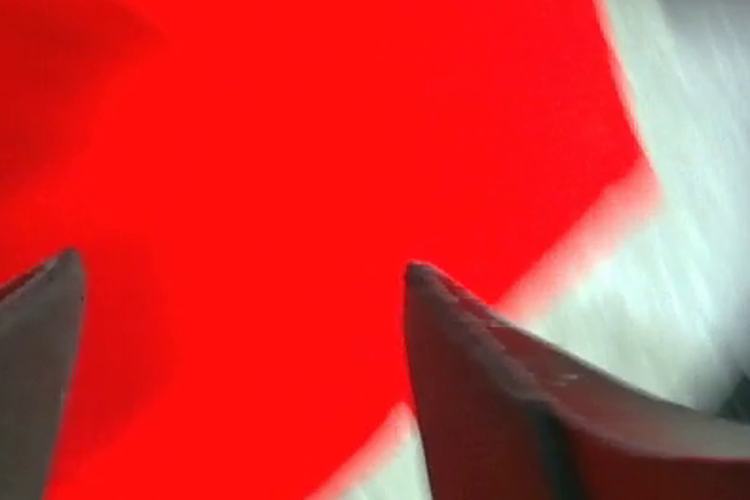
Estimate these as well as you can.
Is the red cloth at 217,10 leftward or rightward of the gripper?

left

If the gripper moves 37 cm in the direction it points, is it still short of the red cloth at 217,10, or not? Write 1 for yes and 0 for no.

0

